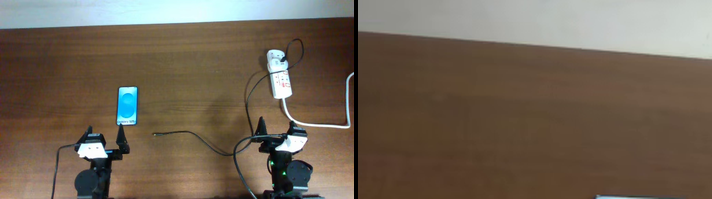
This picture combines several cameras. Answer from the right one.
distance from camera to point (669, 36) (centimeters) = 59.3
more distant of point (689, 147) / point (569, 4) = point (569, 4)
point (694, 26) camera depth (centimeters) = 58.0
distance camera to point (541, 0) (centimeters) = 60.6
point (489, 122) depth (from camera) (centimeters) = 45.5
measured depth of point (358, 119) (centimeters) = 46.1
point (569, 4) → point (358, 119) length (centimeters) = 29.1
